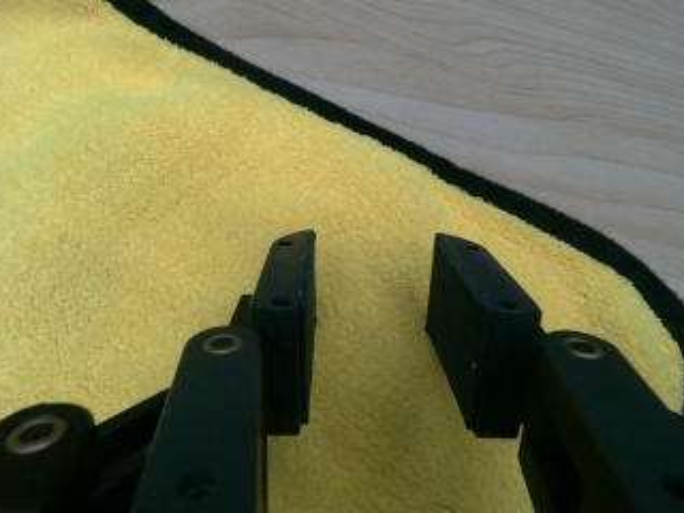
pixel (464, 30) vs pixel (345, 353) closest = Pixel (345, 353).
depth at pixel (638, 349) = 0.12 meters.
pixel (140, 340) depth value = 0.09 meters.
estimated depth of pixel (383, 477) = 0.08 meters.
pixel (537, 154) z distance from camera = 0.15 meters.
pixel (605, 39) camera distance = 0.18 meters.
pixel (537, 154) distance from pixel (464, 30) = 0.06 meters.
